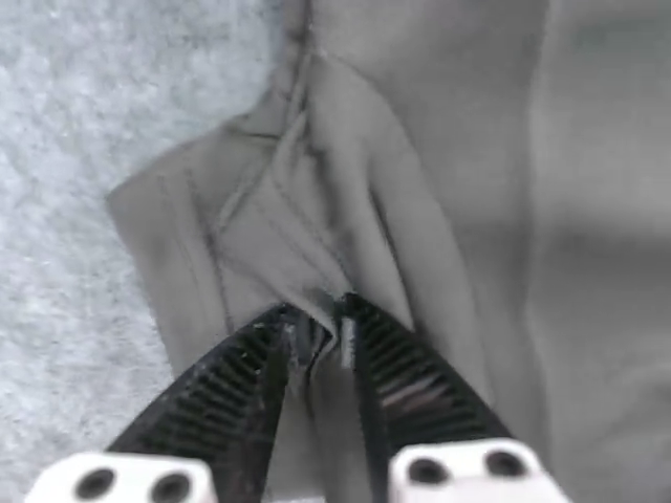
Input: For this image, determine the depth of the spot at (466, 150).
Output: Around 106mm
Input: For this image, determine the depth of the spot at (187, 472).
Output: Around 74mm
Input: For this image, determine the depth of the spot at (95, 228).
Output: Around 112mm
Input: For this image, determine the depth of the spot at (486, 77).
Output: Around 99mm
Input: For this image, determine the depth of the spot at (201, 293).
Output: Around 116mm
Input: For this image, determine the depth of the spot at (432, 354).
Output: Around 102mm
